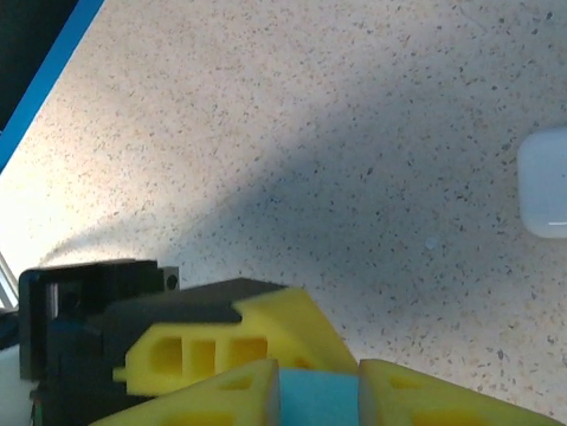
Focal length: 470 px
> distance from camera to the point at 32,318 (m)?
0.146 m
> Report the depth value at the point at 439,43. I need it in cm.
30.0 cm
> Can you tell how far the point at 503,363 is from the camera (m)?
0.242 m
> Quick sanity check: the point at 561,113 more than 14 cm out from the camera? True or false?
True
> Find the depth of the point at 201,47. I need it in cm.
42.2 cm
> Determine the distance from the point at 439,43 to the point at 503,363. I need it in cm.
20.3 cm
